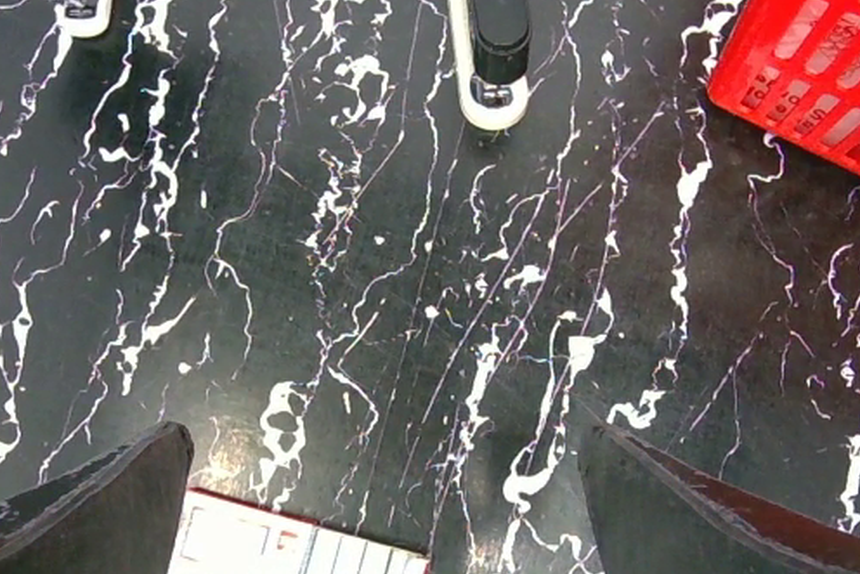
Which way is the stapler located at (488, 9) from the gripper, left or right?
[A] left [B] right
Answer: [B] right
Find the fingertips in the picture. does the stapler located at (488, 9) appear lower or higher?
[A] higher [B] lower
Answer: [A] higher
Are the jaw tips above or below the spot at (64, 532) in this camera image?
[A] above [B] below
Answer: [A] above
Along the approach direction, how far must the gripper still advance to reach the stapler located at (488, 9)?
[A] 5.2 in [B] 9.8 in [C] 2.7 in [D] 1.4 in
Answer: [B] 9.8 in
